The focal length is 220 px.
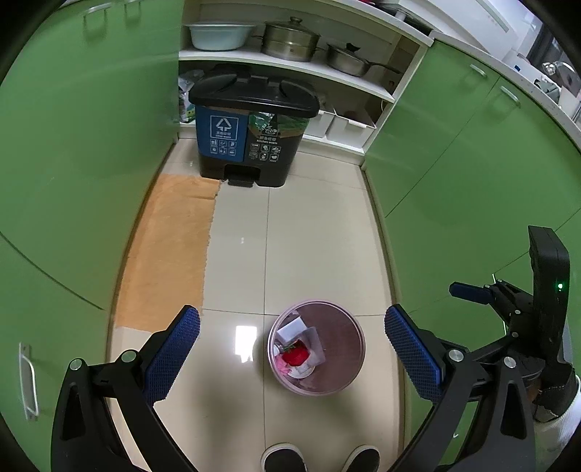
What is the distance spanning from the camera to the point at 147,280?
0.570 metres

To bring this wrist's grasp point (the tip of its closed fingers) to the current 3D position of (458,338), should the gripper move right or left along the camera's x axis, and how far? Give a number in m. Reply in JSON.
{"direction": "right", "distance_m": 0.434}

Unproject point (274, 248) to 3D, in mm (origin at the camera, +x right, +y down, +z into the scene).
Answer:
(-61, 7, 740)

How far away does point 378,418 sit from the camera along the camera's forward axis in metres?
0.523

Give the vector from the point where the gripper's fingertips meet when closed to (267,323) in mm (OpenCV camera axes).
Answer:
(-75, 188, 484)

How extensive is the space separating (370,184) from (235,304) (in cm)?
79.6

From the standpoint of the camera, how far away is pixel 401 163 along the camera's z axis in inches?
29.54

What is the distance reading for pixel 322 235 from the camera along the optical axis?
81.6 centimetres

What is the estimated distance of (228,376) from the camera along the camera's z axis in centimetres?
51.2

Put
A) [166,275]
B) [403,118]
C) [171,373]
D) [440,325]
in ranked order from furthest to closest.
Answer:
[403,118] > [166,275] > [440,325] > [171,373]

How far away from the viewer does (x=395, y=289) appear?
75.1 centimetres

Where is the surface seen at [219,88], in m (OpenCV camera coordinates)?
(-0.219, -0.471, 0.517)

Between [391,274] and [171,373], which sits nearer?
[171,373]

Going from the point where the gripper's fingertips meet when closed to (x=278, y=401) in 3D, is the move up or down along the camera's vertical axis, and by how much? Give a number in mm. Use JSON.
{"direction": "down", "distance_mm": 393}

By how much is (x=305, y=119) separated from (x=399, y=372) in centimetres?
88.6

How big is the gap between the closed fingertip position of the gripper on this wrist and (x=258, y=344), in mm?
518

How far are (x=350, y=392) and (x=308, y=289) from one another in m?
0.359

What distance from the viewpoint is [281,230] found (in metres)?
0.784

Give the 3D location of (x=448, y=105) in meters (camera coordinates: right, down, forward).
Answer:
(0.492, -0.446, 0.470)

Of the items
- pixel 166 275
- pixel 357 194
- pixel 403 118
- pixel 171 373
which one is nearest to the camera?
pixel 171 373

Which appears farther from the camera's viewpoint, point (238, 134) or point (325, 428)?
point (238, 134)

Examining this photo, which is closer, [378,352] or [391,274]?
[378,352]

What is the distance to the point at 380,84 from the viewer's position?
823mm

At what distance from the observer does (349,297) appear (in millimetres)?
721

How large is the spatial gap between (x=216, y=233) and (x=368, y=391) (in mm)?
716

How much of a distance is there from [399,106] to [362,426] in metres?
1.197

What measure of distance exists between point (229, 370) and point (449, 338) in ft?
1.989
